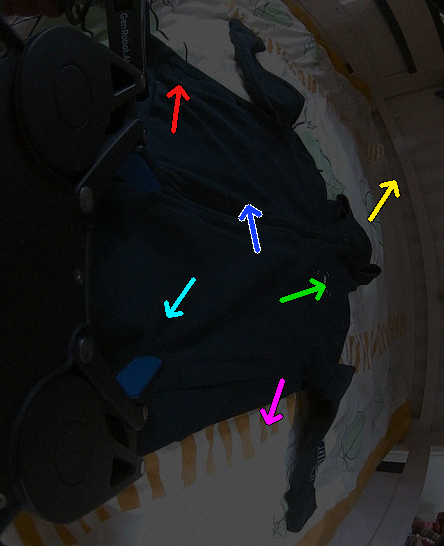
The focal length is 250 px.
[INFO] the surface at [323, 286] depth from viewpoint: 41.0 centimetres
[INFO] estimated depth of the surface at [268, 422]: 26.4 centimetres
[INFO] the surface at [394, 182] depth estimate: 102.5 centimetres
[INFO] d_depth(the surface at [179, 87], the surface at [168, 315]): 3.9 centimetres
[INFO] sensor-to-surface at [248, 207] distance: 28.7 centimetres
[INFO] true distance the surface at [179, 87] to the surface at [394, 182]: 126.8 centimetres
